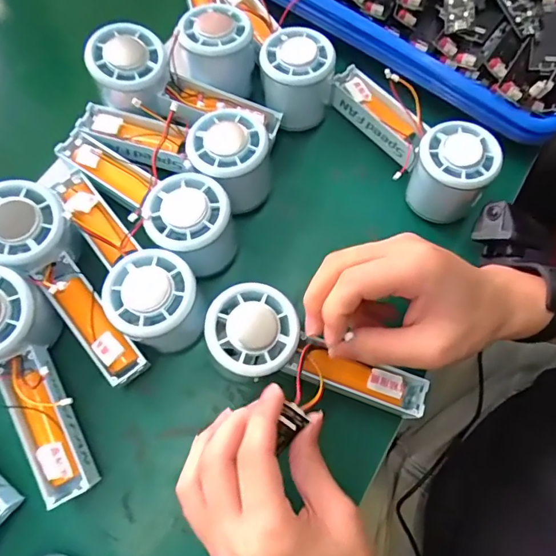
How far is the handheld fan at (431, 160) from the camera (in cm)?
35.7
